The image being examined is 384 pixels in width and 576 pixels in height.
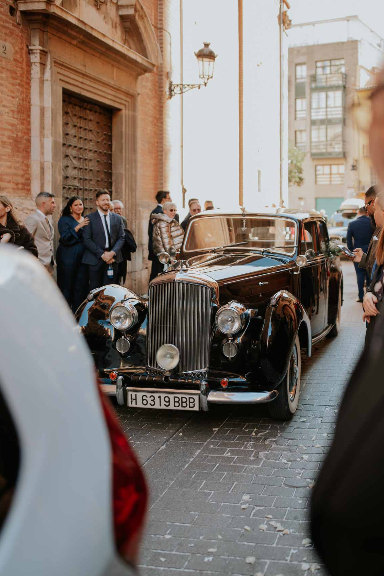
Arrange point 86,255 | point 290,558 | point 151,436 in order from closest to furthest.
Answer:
1. point 290,558
2. point 151,436
3. point 86,255

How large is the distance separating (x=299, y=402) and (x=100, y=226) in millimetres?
4998

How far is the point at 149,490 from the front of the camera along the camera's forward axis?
171 inches

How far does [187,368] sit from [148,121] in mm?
11219

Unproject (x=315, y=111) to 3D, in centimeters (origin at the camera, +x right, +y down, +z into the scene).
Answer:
(1286, -1844, 6852)

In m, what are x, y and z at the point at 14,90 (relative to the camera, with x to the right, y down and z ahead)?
(-2.78, -3.09, 10.31)

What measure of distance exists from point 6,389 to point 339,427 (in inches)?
27.3

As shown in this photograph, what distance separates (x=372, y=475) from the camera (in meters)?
1.17

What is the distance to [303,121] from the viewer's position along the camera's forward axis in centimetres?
6927

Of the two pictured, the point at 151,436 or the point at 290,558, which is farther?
the point at 151,436

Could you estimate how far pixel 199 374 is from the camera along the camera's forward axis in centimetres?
560

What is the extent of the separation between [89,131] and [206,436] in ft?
31.1

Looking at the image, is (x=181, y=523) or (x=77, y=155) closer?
(x=181, y=523)

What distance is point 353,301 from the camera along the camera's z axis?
14.5 metres

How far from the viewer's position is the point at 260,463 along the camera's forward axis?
4.83 metres

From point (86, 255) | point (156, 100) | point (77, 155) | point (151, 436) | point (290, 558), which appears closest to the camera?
point (290, 558)

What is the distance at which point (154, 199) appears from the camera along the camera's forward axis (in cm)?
1605

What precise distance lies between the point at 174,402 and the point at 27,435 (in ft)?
13.4

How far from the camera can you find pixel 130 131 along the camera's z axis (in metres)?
14.8

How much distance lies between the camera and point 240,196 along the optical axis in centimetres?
2483

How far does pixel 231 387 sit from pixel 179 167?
41.6 ft

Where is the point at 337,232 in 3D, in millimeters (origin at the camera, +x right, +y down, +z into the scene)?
(6545, -2479, 29497)

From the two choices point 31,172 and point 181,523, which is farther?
point 31,172
